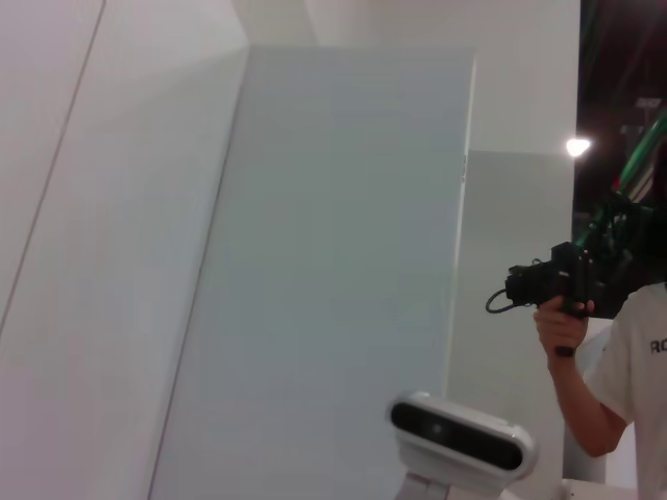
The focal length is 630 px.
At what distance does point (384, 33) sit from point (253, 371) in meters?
1.844

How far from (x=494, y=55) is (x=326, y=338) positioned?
1743 millimetres

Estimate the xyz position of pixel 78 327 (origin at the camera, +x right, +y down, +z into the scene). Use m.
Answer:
(-0.263, 0.079, 0.679)

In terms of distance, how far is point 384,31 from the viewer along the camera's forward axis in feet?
7.940

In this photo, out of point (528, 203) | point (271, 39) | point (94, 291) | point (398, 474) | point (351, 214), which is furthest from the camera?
point (528, 203)

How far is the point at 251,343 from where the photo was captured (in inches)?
35.96

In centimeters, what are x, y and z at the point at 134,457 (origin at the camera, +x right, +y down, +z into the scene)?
(-24.7, 26.5, 82.6)

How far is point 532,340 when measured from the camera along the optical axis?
6.291 feet

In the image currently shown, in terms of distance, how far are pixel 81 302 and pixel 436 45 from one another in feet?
6.508

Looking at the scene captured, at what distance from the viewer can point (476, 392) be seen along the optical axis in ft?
6.206

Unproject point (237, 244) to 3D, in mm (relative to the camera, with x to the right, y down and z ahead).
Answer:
(-137, -13, 972)

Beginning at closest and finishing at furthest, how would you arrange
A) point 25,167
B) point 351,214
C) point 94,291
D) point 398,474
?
point 25,167 → point 94,291 → point 398,474 → point 351,214

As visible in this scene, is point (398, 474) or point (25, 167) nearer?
point (25, 167)

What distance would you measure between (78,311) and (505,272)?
1.568m

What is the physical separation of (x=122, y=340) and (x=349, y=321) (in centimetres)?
30.7

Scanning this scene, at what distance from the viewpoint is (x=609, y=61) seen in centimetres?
436.4

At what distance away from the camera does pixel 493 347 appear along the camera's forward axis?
1931 mm

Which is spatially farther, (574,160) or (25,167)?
(574,160)

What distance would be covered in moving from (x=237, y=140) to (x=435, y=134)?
1.047 feet

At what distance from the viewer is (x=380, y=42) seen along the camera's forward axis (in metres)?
2.404

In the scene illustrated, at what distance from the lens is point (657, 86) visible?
4376 mm

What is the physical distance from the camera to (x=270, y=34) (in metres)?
1.337

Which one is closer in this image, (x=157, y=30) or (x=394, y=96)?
(x=157, y=30)
